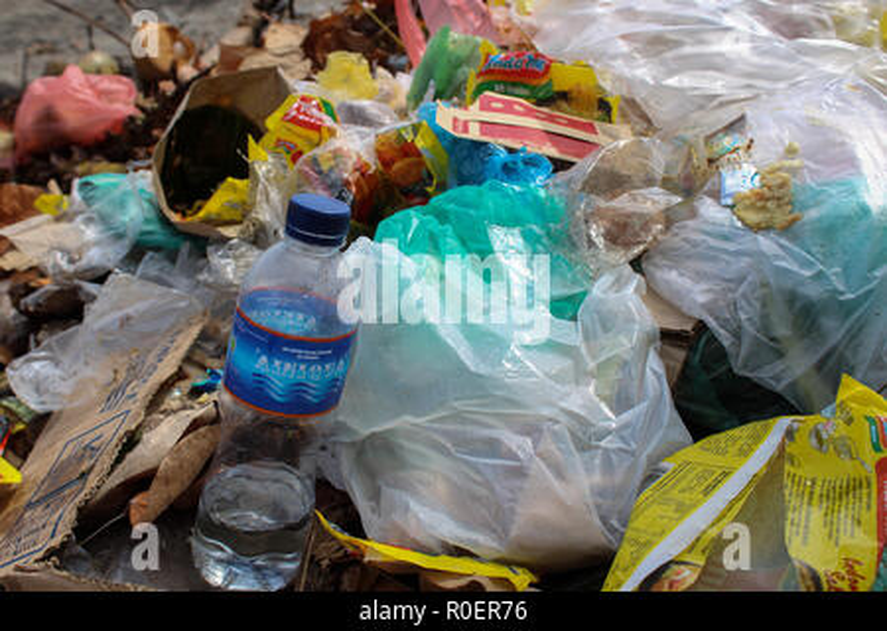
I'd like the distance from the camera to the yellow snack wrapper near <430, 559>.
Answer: Roughly 18.9 inches.
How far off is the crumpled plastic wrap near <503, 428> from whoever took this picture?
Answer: Roughly 20.2 inches.
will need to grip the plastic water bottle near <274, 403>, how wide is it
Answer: Roughly 2.3 inches.
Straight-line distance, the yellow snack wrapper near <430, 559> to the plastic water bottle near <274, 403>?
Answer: Roughly 4.2 inches.
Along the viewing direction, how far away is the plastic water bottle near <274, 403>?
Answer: Roughly 19.3 inches.
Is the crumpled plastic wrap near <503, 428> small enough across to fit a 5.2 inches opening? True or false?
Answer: False.
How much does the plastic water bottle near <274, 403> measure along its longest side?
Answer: Roughly 8.1 inches.
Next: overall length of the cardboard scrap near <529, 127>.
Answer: Roughly 5.1 inches.
